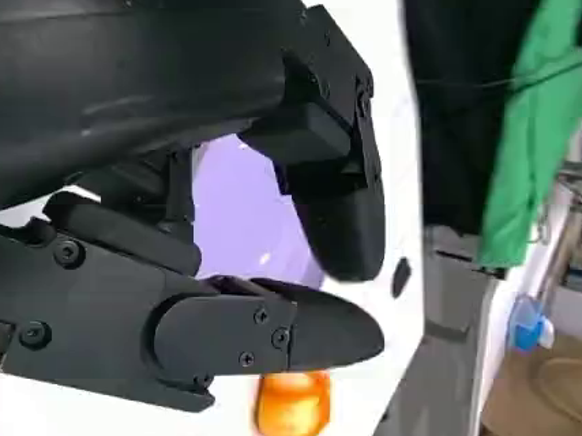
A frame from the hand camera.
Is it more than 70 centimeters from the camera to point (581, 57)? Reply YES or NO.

YES.

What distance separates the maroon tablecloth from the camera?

Not in this picture.

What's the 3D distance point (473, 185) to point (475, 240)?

11.6 centimeters.

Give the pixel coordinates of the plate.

(239, 207)

